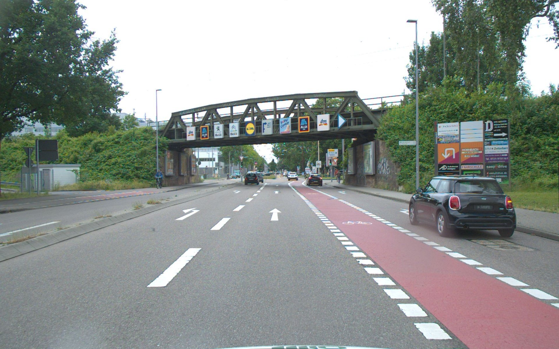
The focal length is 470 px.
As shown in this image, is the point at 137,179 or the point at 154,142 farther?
the point at 154,142

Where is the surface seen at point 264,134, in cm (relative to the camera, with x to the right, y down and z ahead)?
(-199, -369, 4851)

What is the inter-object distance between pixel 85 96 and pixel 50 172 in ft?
72.4

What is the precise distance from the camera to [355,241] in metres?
10.2

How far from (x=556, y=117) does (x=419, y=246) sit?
2580cm

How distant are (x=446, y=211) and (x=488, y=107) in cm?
2615

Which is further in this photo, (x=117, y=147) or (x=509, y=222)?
(x=117, y=147)

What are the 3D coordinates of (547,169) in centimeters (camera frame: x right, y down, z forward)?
(1542, -14, 2752)

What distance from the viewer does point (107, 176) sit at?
49.8 m

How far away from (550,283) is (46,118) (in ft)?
102

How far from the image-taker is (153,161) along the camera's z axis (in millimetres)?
52201

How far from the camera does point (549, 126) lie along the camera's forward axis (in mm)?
30074

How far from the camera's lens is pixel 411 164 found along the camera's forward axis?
33.3 meters

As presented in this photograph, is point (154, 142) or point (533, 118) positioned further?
point (154, 142)

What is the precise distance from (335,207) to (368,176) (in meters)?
25.1

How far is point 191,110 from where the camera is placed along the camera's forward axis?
54749mm

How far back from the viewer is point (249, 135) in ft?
163

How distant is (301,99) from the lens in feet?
152

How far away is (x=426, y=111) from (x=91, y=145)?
43499mm

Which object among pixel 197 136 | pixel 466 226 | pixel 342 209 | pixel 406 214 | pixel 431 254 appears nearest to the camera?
pixel 431 254

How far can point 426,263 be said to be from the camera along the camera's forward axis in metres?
7.85

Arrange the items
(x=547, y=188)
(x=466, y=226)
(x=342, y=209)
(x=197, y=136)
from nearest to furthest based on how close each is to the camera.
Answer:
(x=466, y=226), (x=342, y=209), (x=547, y=188), (x=197, y=136)

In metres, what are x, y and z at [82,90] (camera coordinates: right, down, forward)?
(-12.37, -4.78, 28.84)
